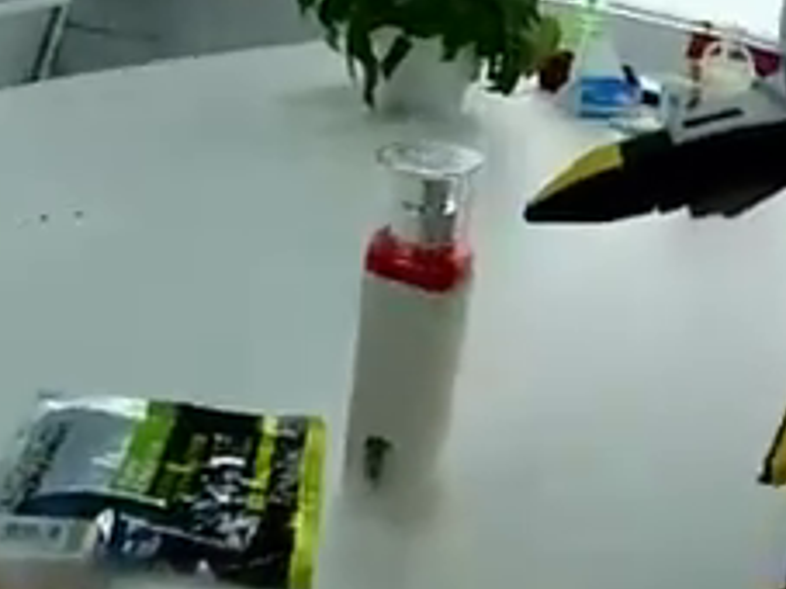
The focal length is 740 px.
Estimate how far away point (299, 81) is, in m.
1.253
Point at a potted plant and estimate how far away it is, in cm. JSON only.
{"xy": [431, 8], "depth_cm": 93.3}
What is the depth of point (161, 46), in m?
3.299
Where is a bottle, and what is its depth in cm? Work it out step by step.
Pixel: (417, 285)
Opposite edges: (363, 309), (466, 320)
Size in the image = √((466 − 363)² + (320 − 309)²) = 104 px
Real size ≈ 4.2 cm
Distance from the camera = focal length × real size ÷ size in the image = 740 × 4.2 ÷ 104 = 29.9 cm
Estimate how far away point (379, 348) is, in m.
0.296
